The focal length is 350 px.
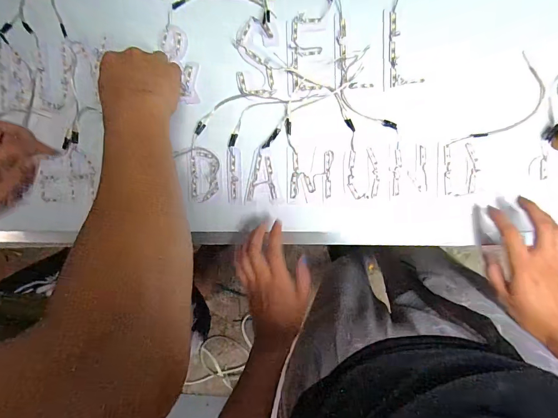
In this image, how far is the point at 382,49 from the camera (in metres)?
0.471

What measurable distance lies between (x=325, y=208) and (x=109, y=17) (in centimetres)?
42.6

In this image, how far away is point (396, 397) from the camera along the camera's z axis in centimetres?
33.8

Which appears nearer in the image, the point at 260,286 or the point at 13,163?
the point at 260,286

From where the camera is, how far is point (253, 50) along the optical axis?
1.627 feet

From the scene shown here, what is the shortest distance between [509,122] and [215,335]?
126.5 cm

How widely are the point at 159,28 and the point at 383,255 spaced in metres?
0.505

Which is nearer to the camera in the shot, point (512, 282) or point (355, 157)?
point (512, 282)

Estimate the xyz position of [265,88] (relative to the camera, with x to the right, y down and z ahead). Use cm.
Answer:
(-1.9, -17.0, 50.1)

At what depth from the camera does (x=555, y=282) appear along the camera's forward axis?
1.264 feet

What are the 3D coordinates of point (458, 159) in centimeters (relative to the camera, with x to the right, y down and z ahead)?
(23.7, -6.6, 46.9)

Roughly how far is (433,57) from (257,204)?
0.313m

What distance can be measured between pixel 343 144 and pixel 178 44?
0.914ft

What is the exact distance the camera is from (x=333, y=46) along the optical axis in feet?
1.584

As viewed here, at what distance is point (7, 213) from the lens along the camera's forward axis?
0.540 meters

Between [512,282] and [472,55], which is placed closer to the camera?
[512,282]

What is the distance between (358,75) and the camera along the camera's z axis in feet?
1.566

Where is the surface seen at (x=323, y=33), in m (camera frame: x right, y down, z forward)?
(0.061, -0.240, 0.484)

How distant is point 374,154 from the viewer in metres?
0.485

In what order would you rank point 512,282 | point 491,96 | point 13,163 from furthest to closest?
point 13,163
point 491,96
point 512,282

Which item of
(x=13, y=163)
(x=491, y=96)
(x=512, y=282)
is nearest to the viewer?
(x=512, y=282)

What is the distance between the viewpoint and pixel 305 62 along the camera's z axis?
488 millimetres

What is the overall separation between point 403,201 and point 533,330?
8.10 inches
